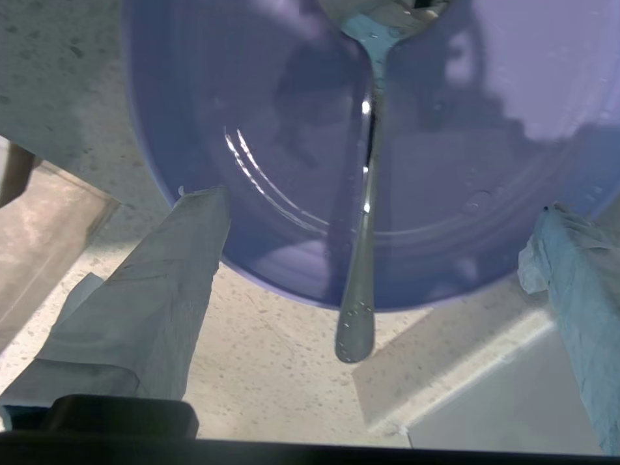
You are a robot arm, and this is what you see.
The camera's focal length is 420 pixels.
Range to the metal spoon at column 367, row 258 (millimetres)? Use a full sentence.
The metal spoon at column 367, row 258 is at a depth of 185 mm.

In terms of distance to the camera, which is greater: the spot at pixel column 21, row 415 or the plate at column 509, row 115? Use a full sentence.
Of the spot at pixel column 21, row 415 and the plate at column 509, row 115, the camera is farther from the plate at column 509, row 115.

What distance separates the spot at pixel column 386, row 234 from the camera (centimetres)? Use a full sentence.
The spot at pixel column 386, row 234 has a depth from the camera of 20.0 cm.

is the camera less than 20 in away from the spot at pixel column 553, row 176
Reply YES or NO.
YES.

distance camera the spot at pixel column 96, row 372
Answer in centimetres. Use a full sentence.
The spot at pixel column 96, row 372 is at a depth of 6.9 cm.

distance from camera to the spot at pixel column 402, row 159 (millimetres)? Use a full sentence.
The range from the camera to the spot at pixel column 402, row 159 is 187 mm.

